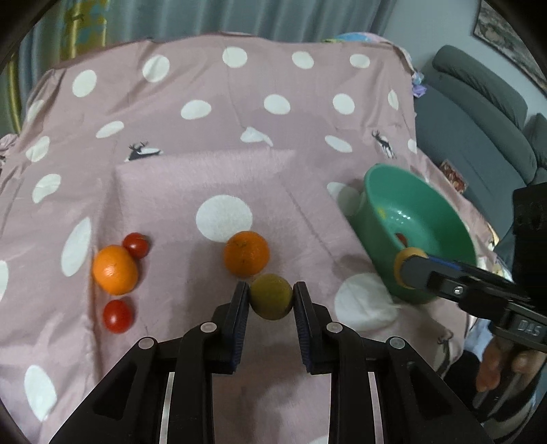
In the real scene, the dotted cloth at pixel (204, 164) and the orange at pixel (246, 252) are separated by 15.3 centimetres, point to point.
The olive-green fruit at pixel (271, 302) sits 10.8 centimetres from the camera.
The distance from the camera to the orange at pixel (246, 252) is 18.5 centimetres.
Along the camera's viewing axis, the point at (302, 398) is 12.7 centimetres out.
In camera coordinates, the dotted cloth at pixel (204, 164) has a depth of 26.5 centimetres.
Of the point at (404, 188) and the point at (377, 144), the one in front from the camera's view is the point at (404, 188).
